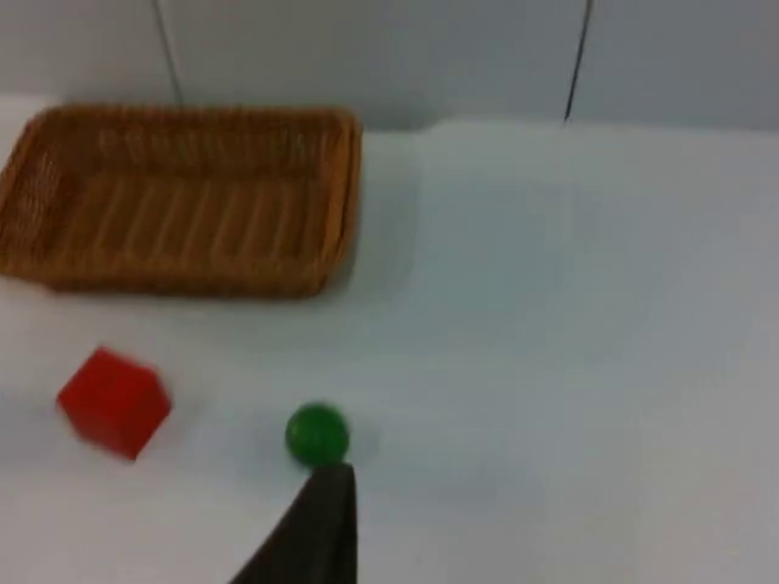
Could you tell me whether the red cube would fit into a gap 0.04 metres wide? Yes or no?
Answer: no
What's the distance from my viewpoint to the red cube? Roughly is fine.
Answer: That's 0.49 metres.
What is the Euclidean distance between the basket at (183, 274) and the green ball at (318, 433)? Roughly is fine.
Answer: approx 0.16 metres
